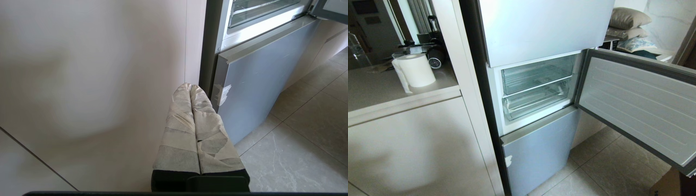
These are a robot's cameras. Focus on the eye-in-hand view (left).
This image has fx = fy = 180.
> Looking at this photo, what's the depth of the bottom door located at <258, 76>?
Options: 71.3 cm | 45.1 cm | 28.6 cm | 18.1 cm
71.3 cm
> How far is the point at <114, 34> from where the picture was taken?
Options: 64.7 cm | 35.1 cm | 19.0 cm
35.1 cm
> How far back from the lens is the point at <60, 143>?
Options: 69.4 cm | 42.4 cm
42.4 cm
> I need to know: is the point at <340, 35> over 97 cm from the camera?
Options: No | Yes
Yes
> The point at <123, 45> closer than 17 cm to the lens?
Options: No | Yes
No
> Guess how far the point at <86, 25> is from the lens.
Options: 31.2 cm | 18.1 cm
31.2 cm
